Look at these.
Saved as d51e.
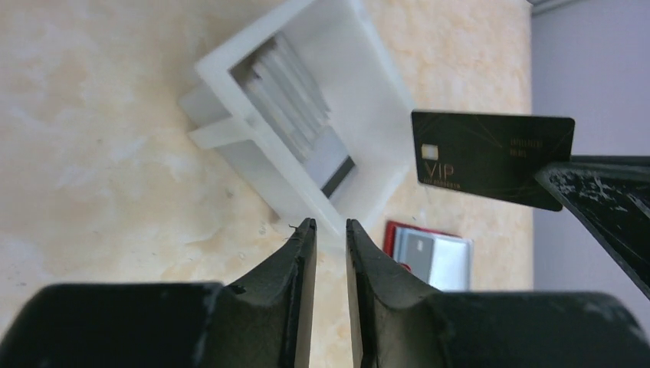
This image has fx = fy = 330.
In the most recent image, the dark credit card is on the right.
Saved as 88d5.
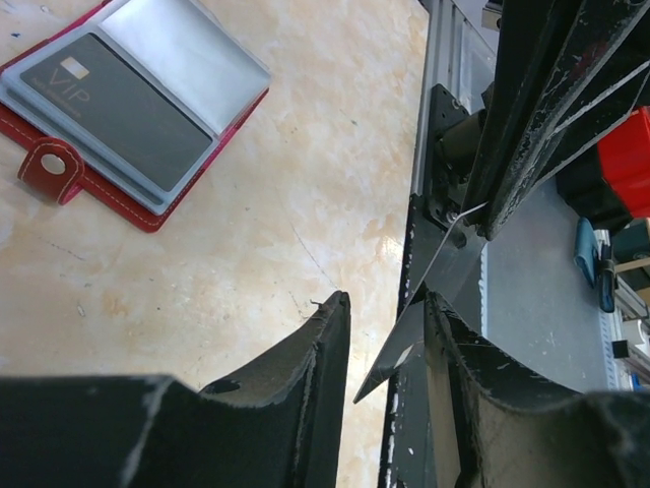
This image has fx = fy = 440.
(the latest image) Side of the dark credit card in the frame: left.
